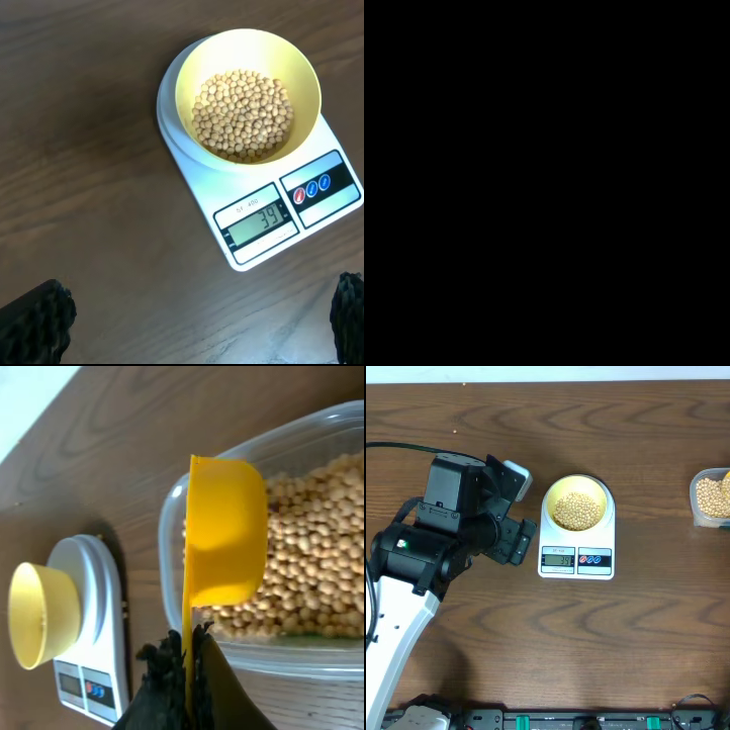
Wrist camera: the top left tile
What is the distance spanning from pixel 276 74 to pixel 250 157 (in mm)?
84

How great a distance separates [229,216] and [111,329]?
152mm

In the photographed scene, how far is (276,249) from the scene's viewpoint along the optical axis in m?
0.304

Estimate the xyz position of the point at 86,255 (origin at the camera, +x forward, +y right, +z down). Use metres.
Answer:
(0.324, -0.092, 0.071)

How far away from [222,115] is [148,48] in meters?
0.134

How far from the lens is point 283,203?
1.013ft

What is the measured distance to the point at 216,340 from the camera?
0.305m

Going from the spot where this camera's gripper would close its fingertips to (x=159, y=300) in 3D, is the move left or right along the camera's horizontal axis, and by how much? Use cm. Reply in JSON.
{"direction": "left", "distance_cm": 2.7}

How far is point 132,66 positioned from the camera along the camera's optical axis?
0.363 m

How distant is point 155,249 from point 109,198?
2.68 inches

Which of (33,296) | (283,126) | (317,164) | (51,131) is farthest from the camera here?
(51,131)

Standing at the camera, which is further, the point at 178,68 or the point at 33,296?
the point at 178,68

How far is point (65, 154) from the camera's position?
34.5 cm

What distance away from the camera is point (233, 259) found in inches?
11.90

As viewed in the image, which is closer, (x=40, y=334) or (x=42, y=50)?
(x=40, y=334)

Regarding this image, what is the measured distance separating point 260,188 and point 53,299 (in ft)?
0.811

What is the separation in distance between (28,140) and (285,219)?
0.272m

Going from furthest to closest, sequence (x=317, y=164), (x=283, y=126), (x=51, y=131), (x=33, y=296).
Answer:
1. (x=51, y=131)
2. (x=317, y=164)
3. (x=283, y=126)
4. (x=33, y=296)

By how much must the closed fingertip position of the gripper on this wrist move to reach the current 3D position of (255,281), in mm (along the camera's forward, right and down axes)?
(219, 66, 63)

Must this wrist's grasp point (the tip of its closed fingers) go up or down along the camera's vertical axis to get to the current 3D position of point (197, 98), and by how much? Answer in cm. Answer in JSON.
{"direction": "up", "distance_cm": 11.1}

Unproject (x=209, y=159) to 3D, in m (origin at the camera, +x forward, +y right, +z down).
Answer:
(0.276, 0.023, -0.019)

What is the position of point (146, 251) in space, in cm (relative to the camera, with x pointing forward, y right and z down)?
(32.3, -3.4, 6.7)

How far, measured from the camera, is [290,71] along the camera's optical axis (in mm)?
285

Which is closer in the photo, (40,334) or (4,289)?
(40,334)

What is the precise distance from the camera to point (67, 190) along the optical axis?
13.26 inches

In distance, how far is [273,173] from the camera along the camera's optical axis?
1.022ft

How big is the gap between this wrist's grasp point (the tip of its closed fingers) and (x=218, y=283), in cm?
23.1
